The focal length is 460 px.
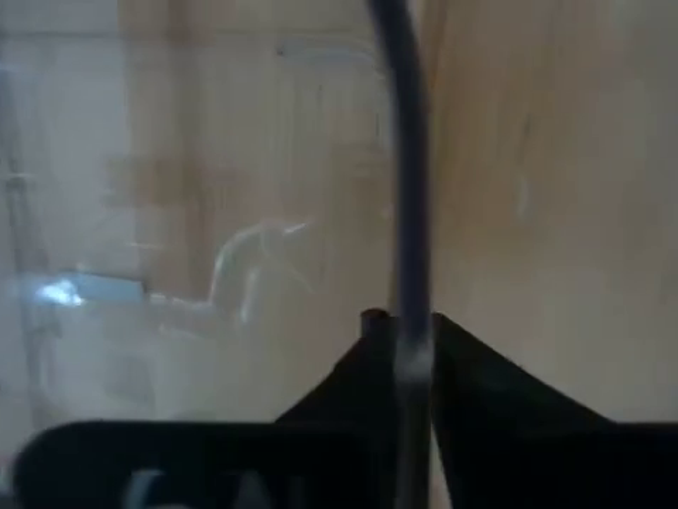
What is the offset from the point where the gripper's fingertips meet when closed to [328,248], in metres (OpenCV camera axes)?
(-0.022, -0.022, 0.038)

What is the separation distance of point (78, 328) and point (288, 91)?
12.5cm

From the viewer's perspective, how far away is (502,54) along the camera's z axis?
118mm

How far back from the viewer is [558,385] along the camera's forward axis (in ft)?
0.463

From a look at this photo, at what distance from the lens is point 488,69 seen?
12.0 cm

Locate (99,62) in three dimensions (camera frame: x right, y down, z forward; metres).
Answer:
(-0.074, -0.060, 0.149)

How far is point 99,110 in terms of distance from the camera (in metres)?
0.154

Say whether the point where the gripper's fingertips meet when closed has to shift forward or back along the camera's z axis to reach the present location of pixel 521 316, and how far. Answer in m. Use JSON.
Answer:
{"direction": "forward", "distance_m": 0.030}

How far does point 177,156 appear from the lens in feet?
0.497

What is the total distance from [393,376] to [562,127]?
88 mm

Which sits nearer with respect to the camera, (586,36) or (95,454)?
(95,454)

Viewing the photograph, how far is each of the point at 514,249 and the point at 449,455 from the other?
71 mm

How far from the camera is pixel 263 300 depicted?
6.28 inches

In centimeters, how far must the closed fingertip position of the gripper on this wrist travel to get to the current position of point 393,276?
3.6

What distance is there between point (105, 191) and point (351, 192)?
87mm

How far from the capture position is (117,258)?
0.169 m

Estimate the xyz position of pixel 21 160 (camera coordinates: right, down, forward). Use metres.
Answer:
(-0.109, -0.033, 0.167)

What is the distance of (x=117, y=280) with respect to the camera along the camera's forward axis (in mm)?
172

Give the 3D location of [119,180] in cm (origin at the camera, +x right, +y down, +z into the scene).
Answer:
(-7.3, -2.5, 16.0)

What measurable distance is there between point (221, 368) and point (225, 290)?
3.2cm

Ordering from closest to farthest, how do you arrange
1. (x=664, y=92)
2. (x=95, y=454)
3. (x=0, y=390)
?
(x=95, y=454) → (x=664, y=92) → (x=0, y=390)

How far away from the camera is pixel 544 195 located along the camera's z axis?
12.6cm

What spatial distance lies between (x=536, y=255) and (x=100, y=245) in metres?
0.148

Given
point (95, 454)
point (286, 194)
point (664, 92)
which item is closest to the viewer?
point (95, 454)

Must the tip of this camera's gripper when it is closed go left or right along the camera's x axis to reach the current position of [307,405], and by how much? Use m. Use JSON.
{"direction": "left", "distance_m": 0.024}

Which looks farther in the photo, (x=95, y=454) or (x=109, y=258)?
(x=109, y=258)

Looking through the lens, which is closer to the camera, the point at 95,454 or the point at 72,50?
the point at 95,454
